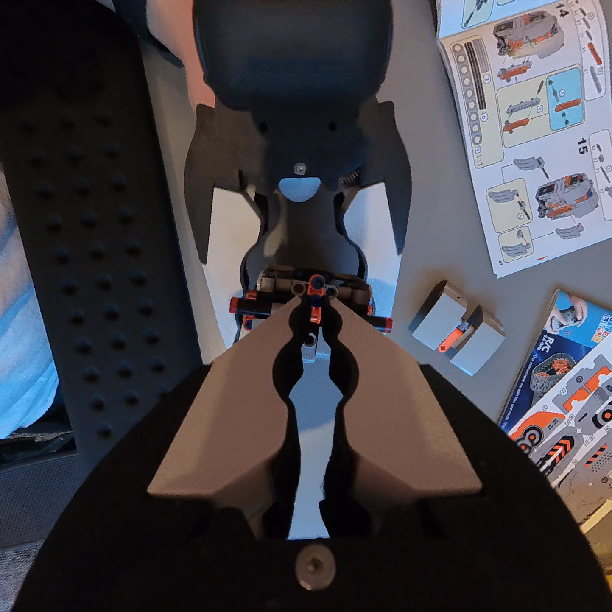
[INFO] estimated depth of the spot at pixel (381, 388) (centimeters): 8.6
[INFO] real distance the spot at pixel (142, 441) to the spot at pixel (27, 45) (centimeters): 29.0
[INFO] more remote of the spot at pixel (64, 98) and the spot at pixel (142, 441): spot at pixel (64, 98)
